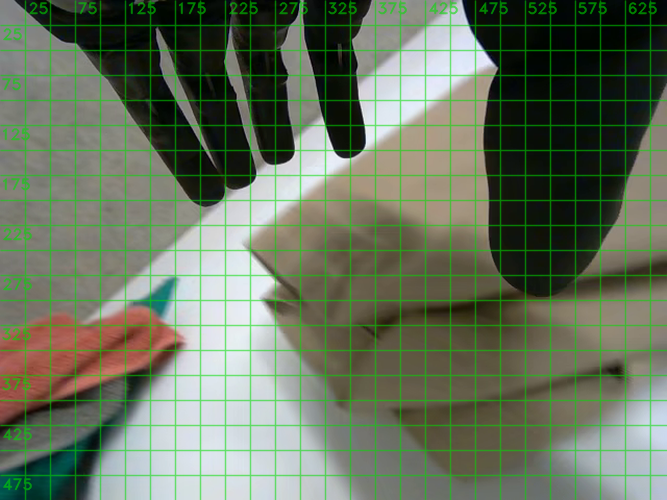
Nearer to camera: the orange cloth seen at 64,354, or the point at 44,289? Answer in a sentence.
Depth-wise, of the orange cloth seen at 64,354 and the point at 44,289, the nearer is the orange cloth seen at 64,354.

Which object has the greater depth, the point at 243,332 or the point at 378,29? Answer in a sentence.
Of the two, the point at 243,332 and the point at 378,29, the farther is the point at 378,29.

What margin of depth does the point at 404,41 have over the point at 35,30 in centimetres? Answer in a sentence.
Depth-wise, the point at 404,41 exceeds the point at 35,30 by 24.9 cm.

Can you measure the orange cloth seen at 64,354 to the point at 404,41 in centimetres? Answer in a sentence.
Measured point to point, the orange cloth seen at 64,354 and the point at 404,41 are 75.1 cm apart.

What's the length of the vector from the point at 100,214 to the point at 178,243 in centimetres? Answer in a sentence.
Measured point to point, the point at 100,214 and the point at 178,243 are 11.9 cm apart.

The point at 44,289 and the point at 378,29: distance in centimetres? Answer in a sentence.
The actual distance between the point at 44,289 and the point at 378,29 is close to 69.5 cm.

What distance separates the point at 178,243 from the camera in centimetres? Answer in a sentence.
The estimated depth of the point at 178,243 from the camera is 61.6 cm.

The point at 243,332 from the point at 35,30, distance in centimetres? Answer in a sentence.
Measured point to point, the point at 243,332 and the point at 35,30 are 50.9 cm apart.

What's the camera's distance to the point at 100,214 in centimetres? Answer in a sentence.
Seen from the camera, the point at 100,214 lies at a depth of 59.9 cm.

